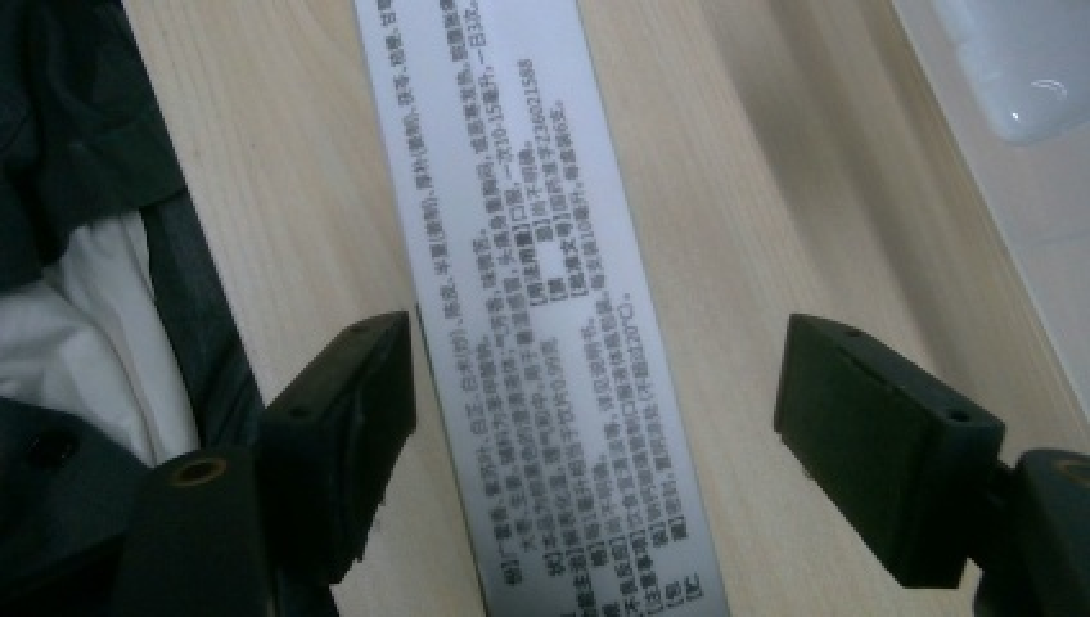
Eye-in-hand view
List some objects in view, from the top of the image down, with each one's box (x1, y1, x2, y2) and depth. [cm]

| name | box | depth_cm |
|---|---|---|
| clear plastic container | [933, 0, 1090, 144] | 10.8 |
| white cloth | [0, 213, 198, 465] | 22.6 |

